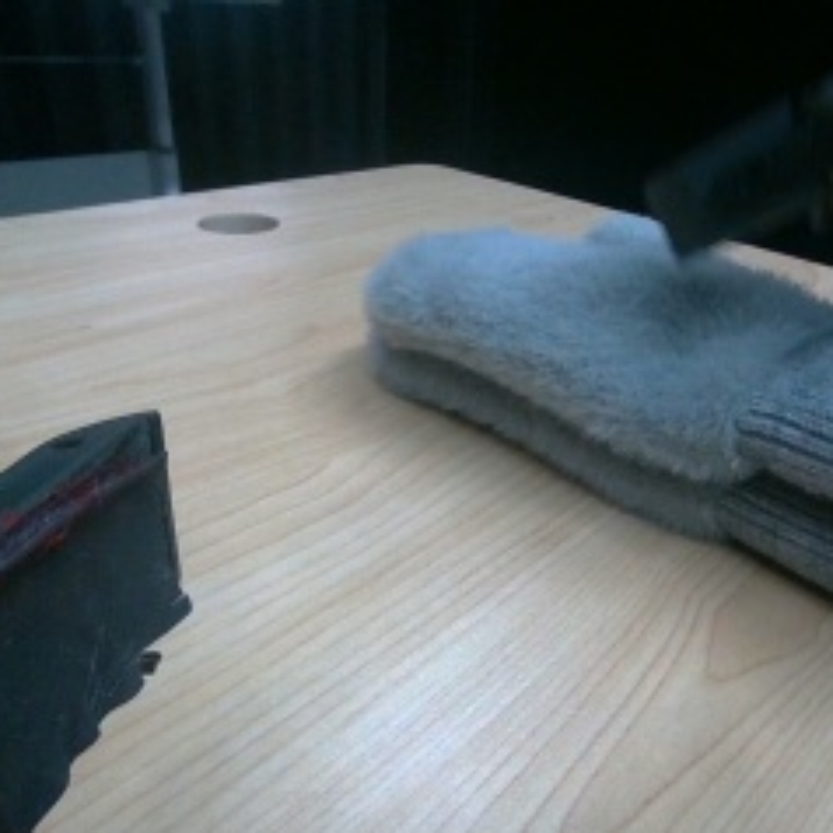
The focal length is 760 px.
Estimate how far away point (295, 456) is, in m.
0.246
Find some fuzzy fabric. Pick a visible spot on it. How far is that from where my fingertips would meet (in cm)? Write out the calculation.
Where the fingertips would meet: pixel (534, 471), depth ≈ 11.4 cm
Fuzzy fabric: pixel (666, 372), depth ≈ 21.2 cm
Forward = object depth - fingertip depth = 21.2 - 11.4 = 9.8 cm
Right of the fingertips ≈ 4.5 cm
Down from the fingertips ≈ -2.1 cm
Distance = sqrt(forward^2 + right^2 + down^2) = sqrt(9.8^2 + 4.5^2 + (-2.1)^2) = 11.0 cm
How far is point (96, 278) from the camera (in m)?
0.377
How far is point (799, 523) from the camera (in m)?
0.198
